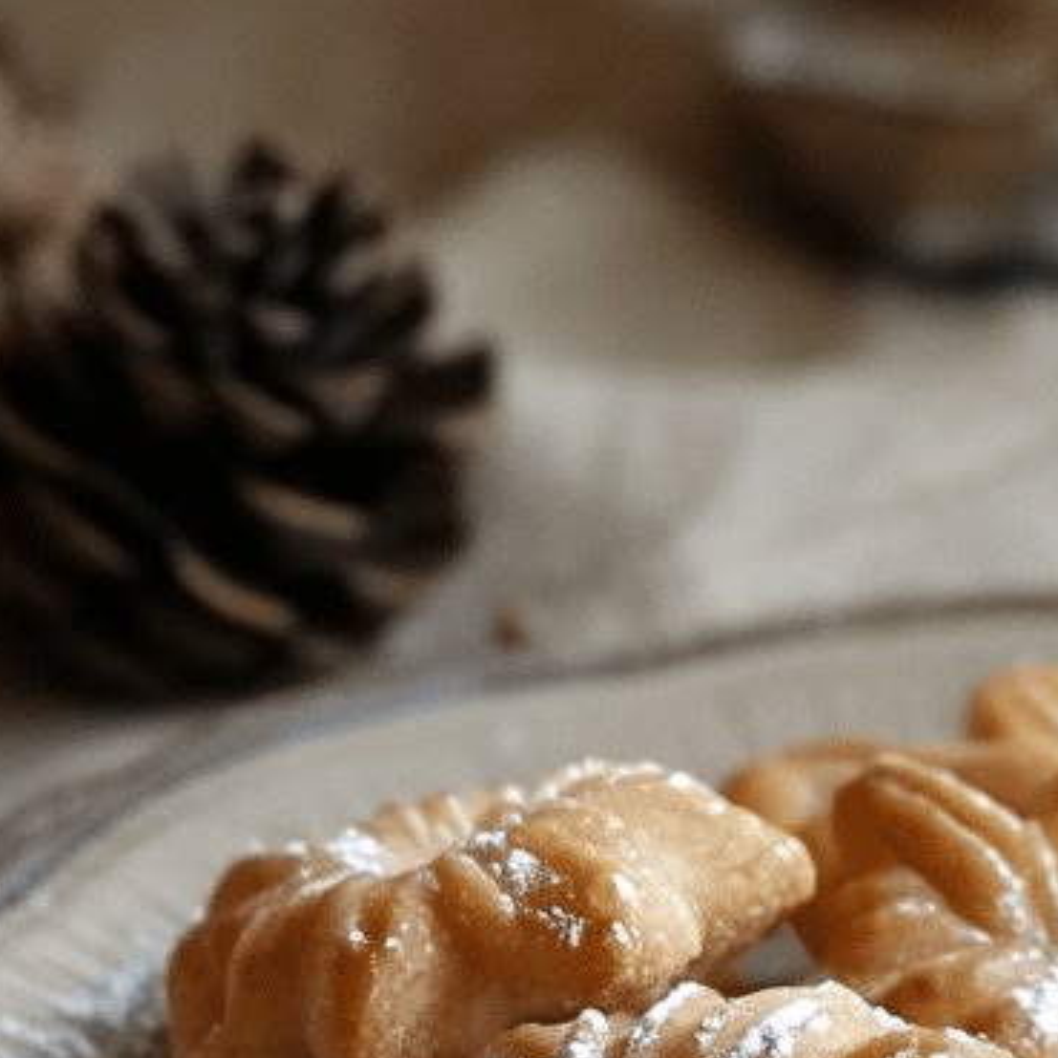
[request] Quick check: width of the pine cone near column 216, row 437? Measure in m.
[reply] 0.066
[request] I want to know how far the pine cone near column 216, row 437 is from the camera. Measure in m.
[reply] 0.660
